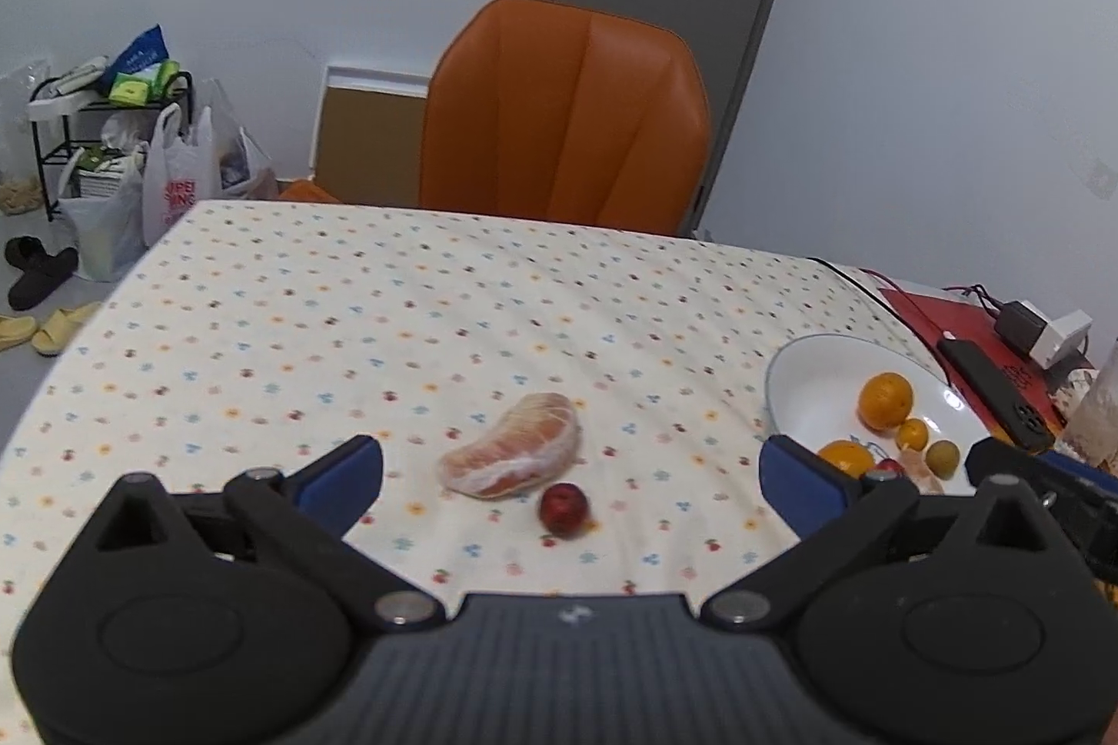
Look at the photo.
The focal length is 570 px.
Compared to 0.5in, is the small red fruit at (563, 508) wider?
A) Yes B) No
A)
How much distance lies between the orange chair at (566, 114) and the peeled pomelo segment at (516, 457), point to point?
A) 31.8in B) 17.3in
A)
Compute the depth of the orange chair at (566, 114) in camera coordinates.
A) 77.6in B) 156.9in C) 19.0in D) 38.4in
D)
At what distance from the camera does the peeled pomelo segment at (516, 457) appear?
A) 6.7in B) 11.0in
B)
